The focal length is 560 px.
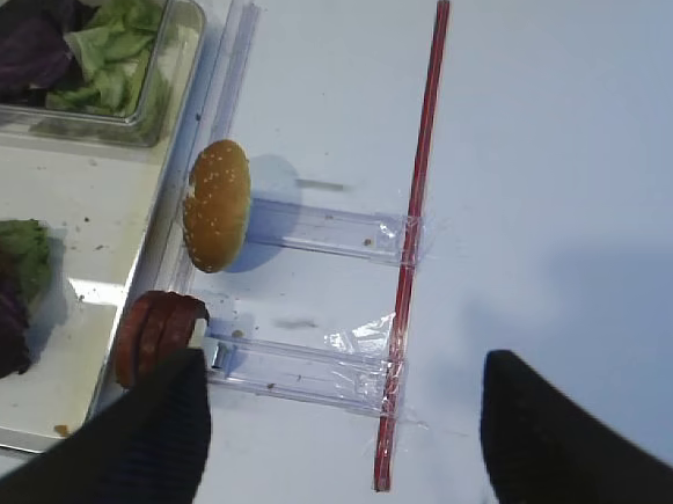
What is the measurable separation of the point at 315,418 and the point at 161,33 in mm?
312

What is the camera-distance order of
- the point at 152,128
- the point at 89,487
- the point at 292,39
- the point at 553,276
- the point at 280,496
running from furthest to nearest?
the point at 292,39 → the point at 152,128 → the point at 553,276 → the point at 280,496 → the point at 89,487

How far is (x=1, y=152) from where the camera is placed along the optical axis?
0.465 metres

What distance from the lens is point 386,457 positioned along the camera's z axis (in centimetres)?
38.4

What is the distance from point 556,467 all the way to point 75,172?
454mm

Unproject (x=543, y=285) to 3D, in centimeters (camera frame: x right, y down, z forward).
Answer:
(15.2, 2.5, 41.5)

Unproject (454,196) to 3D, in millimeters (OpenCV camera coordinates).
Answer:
(92, -44, 440)

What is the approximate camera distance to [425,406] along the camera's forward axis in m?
0.393

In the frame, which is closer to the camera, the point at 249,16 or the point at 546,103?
the point at 546,103

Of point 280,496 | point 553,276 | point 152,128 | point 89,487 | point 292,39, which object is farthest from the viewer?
point 292,39

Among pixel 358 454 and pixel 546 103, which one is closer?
pixel 358 454

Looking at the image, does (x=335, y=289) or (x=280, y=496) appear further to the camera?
(x=335, y=289)

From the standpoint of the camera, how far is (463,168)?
1.465ft

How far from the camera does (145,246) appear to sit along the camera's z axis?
1.379ft

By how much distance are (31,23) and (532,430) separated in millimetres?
512

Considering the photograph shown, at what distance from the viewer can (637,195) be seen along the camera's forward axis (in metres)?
0.433

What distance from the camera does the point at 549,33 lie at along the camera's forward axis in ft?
1.578

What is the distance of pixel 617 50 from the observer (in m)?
0.473

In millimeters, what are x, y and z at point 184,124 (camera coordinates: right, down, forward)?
(-125, -106, 469)

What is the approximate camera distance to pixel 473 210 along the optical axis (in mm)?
435

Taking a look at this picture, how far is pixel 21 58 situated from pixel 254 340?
0.293 meters

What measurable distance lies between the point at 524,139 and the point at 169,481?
1.366ft

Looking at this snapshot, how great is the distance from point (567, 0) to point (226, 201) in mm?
355
